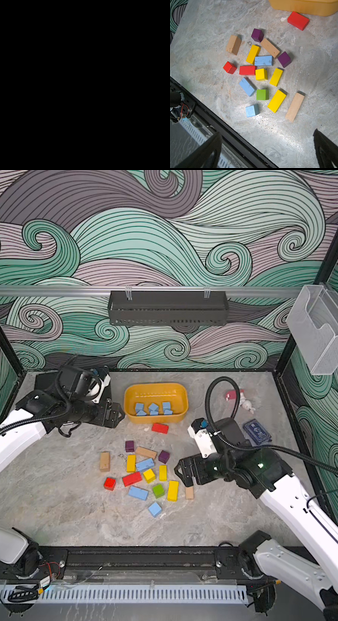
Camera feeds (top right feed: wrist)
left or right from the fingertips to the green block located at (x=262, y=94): Left.
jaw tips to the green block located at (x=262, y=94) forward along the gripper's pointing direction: 17.9 centimeters.
